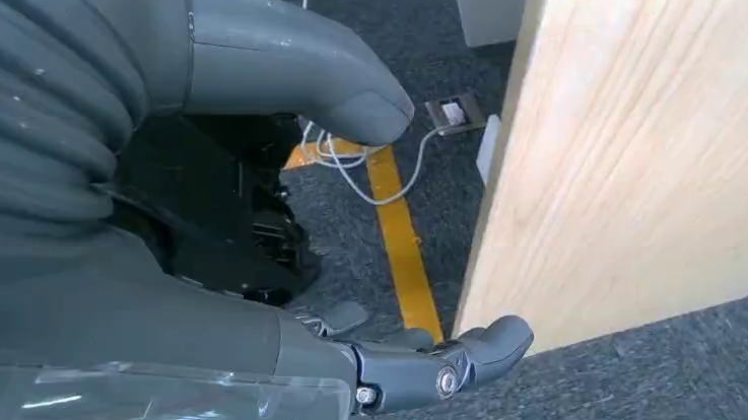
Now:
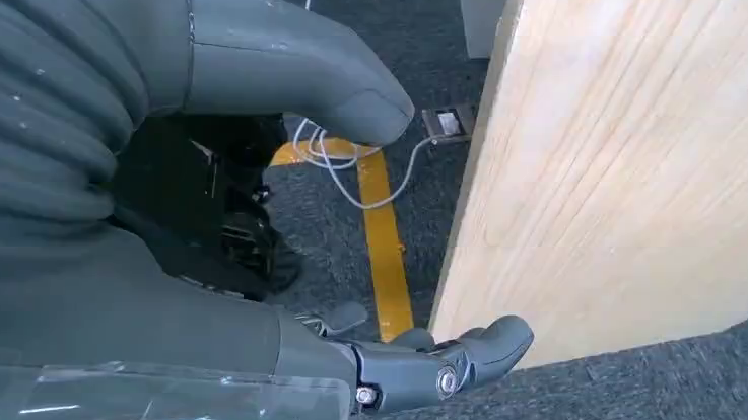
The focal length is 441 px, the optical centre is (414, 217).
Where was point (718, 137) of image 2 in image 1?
[744, 91]
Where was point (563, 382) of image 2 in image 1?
[591, 360]
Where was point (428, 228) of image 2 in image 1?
[443, 219]
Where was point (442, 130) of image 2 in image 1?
[447, 120]
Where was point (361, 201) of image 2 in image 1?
[373, 197]
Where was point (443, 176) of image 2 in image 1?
[452, 166]
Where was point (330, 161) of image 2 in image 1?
[339, 160]
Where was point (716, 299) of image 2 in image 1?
[740, 264]
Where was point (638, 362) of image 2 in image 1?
[664, 335]
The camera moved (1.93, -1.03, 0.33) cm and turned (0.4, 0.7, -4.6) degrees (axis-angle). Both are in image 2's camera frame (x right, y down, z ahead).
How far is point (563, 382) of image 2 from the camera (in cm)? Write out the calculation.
In image 1: (591, 360)
Lens distortion: small
Corrected for the turn = (591, 360) rotated by (-0.4, -0.7, 4.6) degrees = (573, 376)
Parallax in x = 573 − 563 = 10 px
Pixels from centre = 573 − 414 = 159 px
Depth = (focal length × move right − pixels from centre × move ahead) ÷ parallax = (441 × 1.93 − 159 × 0.33) ÷ 10 = (851.13 − 52.47) ÷ 10 = 798.66 ÷ 10 = 79.9 cm
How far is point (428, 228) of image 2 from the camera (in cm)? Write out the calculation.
In image 1: (443, 219)
Lens distortion: small
Corrected for the turn = (443, 219) rotated by (-0.4, -0.7, 4.6) degrees = (437, 224)
Parallax in x = 437 − 428 = 9 px, too small to triangulate
Depth ≈ 96.2 cm
